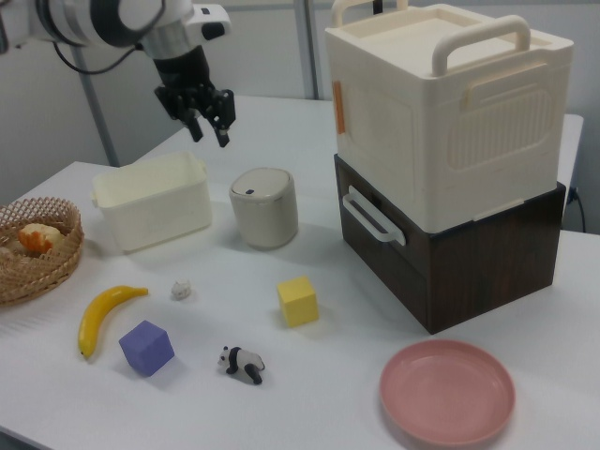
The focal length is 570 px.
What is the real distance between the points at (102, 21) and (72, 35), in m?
0.062
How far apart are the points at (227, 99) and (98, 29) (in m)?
0.229
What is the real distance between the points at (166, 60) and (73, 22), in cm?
16.1
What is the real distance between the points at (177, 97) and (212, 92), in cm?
6.2
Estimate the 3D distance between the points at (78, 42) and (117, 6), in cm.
9.3
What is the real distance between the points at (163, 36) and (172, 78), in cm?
7.0
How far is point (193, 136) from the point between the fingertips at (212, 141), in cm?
3.2
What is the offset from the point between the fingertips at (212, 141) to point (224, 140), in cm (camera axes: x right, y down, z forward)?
2.4, 0.3, -3.0
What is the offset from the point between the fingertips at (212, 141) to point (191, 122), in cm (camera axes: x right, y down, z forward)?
-3.2, -2.9, -1.3
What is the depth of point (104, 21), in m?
0.677
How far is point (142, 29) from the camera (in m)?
0.716
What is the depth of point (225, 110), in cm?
87.0
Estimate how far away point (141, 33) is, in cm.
71.8
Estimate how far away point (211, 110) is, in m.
0.902
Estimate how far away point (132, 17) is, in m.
0.695
